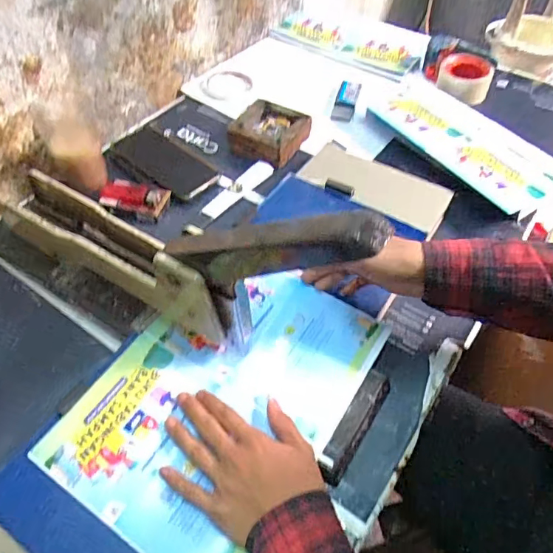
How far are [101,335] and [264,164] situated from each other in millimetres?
338

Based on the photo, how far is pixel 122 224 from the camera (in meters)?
0.51

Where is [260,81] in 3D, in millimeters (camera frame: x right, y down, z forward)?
(-29, -361, 867)

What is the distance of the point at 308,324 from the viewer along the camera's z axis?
51.8 centimetres

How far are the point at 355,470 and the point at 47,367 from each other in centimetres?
35.2

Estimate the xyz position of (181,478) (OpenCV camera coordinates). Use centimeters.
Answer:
(-8.3, 17.7, 41.5)

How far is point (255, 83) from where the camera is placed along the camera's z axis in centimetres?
86.6

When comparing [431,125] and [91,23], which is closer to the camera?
[91,23]

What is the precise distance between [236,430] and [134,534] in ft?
0.38

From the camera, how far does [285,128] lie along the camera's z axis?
713mm

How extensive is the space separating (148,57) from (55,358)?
498mm

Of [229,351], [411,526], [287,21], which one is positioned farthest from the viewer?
[287,21]

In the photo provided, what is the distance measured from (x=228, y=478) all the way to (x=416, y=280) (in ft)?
0.78

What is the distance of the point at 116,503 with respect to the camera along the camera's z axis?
405 mm

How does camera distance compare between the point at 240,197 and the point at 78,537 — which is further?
the point at 240,197

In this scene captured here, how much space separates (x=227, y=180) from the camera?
695 millimetres

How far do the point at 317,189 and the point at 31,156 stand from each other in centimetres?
41.2

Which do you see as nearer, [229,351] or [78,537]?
[78,537]

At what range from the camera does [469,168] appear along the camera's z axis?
26.27 inches

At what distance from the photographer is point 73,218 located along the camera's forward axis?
568 millimetres

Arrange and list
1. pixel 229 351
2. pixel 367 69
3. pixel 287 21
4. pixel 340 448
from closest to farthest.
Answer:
pixel 340 448
pixel 229 351
pixel 367 69
pixel 287 21

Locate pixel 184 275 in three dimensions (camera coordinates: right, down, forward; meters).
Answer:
(-0.078, -0.001, 0.400)

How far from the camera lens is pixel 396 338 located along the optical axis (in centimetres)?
53.8
